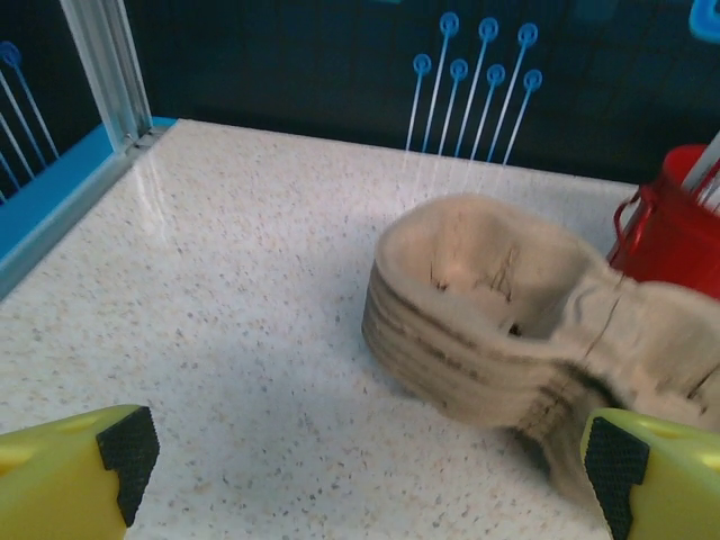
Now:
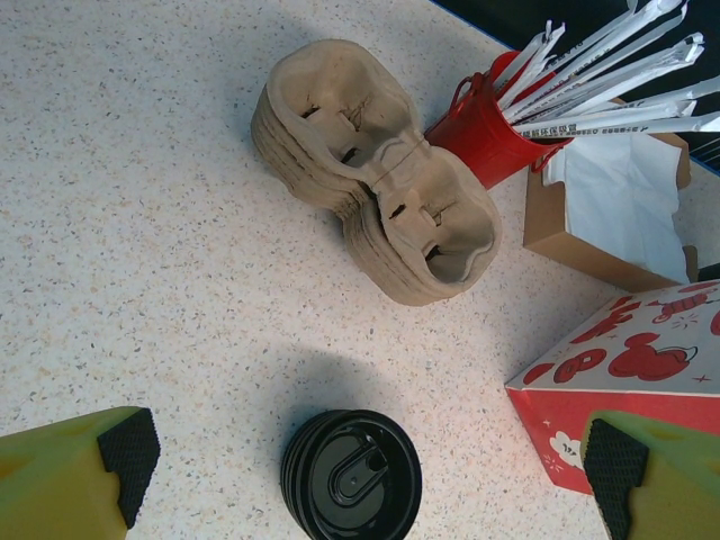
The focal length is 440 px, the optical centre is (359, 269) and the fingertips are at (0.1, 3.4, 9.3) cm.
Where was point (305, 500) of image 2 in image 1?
out of view
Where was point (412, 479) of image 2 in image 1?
out of view
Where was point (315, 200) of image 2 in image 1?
[485, 417]
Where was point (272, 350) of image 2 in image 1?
out of view
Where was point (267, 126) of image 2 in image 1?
[387, 318]
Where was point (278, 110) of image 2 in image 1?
[401, 287]
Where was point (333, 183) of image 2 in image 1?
[514, 378]
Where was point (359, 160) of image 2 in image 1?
[538, 334]
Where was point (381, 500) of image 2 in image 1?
out of view
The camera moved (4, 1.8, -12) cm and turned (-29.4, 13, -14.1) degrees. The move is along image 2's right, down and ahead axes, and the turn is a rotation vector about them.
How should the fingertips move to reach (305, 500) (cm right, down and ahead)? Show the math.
Same point in image 1: out of view, so can't triangulate
Depth by eye ~ 27.2 cm
Right of the camera = (x - centre x) * depth / focal length = (305 - 359) * 27.2 / 440 = -3.3 cm
Down from the camera = (y - centre y) * depth / focal length = (500 - 269) * 27.2 / 440 = 14.3 cm
From the fingertips = (right, down, depth) - fingertips = (-3.3, 14.3, 27.2) - (0.1, 3.4, 9.3) = (-3.4, 10.9, 17.9) cm
Between the fingers? no
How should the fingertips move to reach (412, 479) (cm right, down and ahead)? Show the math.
Same point in image 1: out of view, so can't triangulate
Depth by eye ~ 30.3 cm
Right of the camera = (x - centre x) * depth / focal length = (412 - 359) * 30.3 / 440 = 3.6 cm
Down from the camera = (y - centre y) * depth / focal length = (479 - 269) * 30.3 / 440 = 14.5 cm
From the fingertips = (right, down, depth) - fingertips = (3.6, 14.5, 30.3) - (0.1, 3.4, 9.3) = (3.5, 11.1, 21.0) cm
Between the fingers? no
